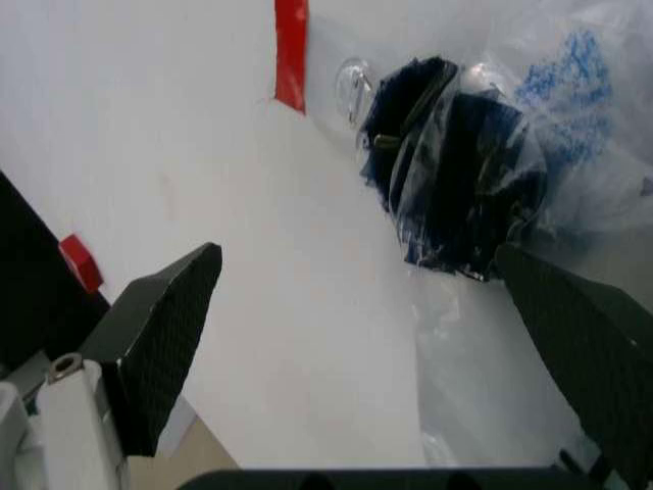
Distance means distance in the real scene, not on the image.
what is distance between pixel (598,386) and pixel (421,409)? ~18.1 cm
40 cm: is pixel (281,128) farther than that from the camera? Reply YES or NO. NO
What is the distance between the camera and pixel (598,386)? ~7.7 cm
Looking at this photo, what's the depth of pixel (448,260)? ~12.9 cm
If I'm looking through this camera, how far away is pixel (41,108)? ~56.0 cm
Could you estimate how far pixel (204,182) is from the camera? ~32.9 cm
